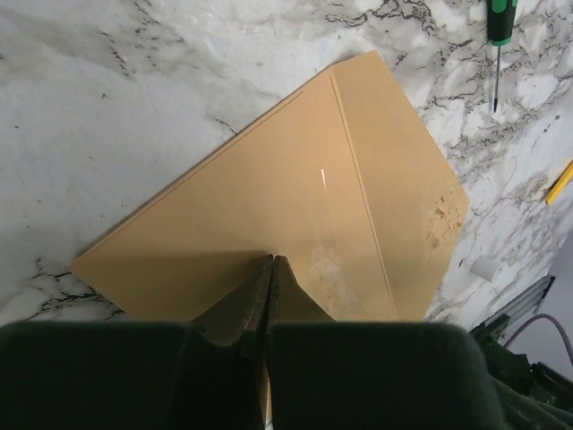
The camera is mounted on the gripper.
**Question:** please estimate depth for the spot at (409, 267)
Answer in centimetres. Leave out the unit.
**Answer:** 23.8

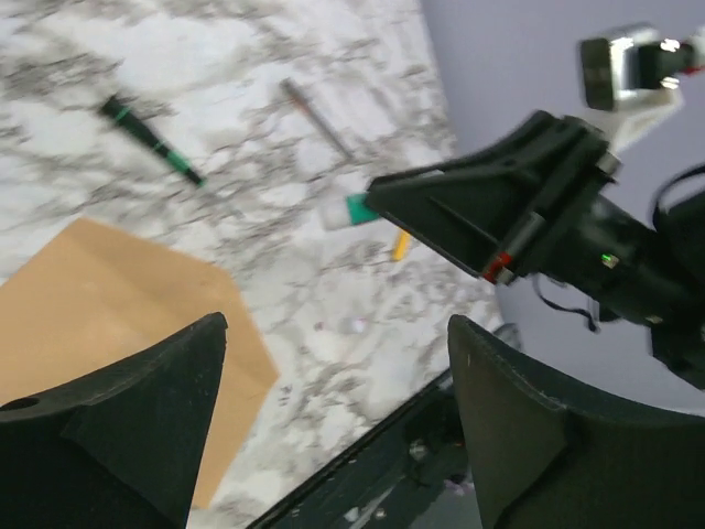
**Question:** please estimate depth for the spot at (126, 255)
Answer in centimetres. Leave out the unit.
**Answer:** 34.2

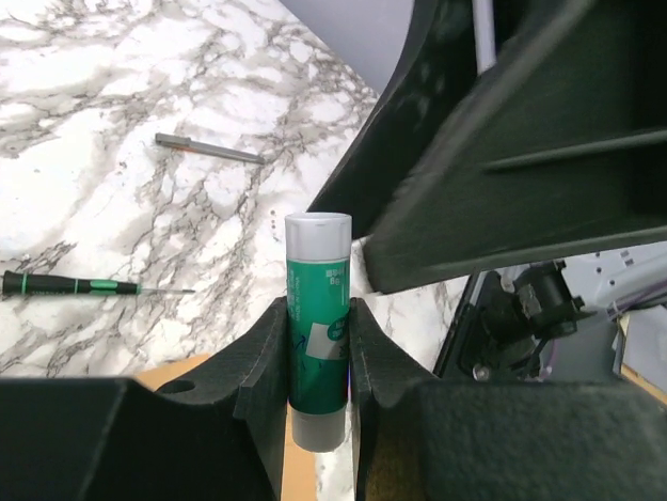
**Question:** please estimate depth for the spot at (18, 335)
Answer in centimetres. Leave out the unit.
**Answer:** 32.3

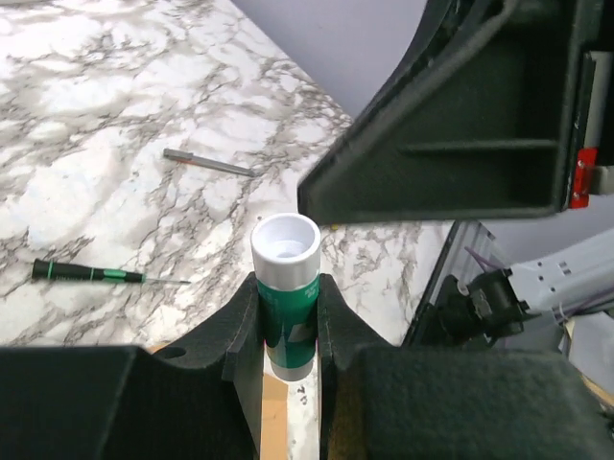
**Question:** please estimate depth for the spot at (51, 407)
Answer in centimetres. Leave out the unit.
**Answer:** 3.0

